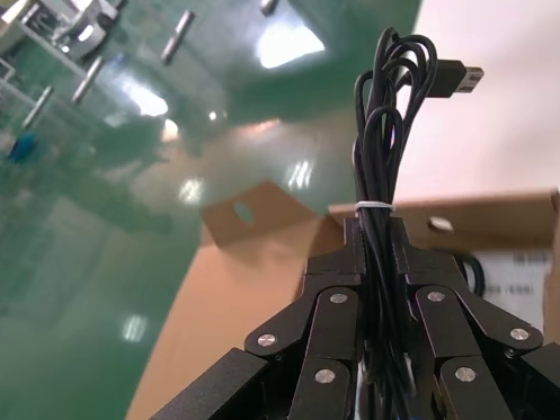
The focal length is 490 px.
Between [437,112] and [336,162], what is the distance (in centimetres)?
138.7

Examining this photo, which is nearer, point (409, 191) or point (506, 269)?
point (506, 269)

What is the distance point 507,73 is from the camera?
0.417 m

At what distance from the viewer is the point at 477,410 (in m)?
0.080

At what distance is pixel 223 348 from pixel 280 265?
8.8cm

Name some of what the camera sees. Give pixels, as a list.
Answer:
- bundled black cord [383,172]

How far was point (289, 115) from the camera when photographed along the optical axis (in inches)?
88.21

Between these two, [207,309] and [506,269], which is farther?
[207,309]

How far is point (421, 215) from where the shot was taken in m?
0.349

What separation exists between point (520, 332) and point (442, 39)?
468 mm

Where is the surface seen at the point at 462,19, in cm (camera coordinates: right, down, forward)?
(19.3, -20.1, 50.0)

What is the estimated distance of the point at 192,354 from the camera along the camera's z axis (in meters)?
0.470

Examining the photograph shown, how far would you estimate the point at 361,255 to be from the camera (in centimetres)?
14.3

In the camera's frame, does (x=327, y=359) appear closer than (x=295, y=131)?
Yes

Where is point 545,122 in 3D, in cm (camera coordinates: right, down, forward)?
(20.8, -6.9, 36.1)

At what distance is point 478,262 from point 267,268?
18.1cm

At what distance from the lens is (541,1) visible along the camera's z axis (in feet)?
1.431

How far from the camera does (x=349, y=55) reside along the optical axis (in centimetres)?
219.1
